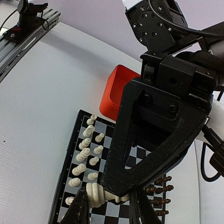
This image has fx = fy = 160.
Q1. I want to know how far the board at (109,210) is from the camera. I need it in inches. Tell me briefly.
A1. The board at (109,210) sits 11.7 in from the camera.

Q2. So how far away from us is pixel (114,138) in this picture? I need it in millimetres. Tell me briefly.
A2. Seen from the camera, pixel (114,138) lies at a depth of 101 mm.

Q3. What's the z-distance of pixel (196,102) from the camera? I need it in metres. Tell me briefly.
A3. The z-distance from the camera to pixel (196,102) is 0.105 m.

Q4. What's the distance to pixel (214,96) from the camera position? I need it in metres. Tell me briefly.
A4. The range from the camera to pixel (214,96) is 0.597 m.

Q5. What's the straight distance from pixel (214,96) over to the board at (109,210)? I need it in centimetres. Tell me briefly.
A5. Going straight from pixel (214,96) to the board at (109,210) covers 60.8 cm.

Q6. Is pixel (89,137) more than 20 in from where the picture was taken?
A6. No.

